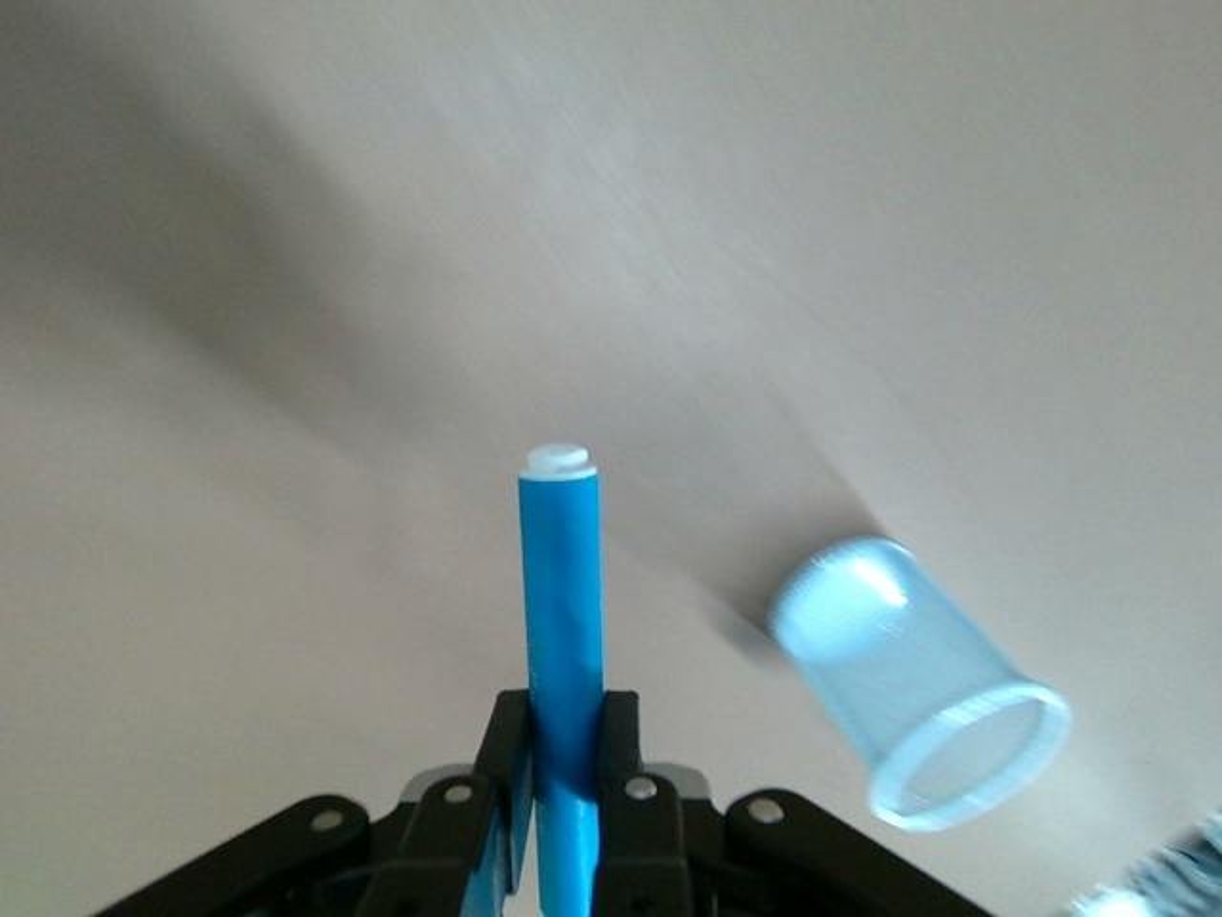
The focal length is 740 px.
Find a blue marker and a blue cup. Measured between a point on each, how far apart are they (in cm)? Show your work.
Blue marker: pixel (562, 631), depth ≈ 13.7 cm
Blue cup: pixel (917, 688), depth ≈ 29.5 cm
Difference in the image plane ≈ 14.4 cm
Depth difference = 29.5 - 13.7 = 15.8 cm
Straight-line distance = sqrt(difference in the image plane^2 + depth difference^2) = sqrt(14.4^2 + 15.8^2) = 21.4 cm
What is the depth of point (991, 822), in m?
0.59
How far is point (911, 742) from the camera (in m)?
0.28
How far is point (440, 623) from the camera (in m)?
0.30
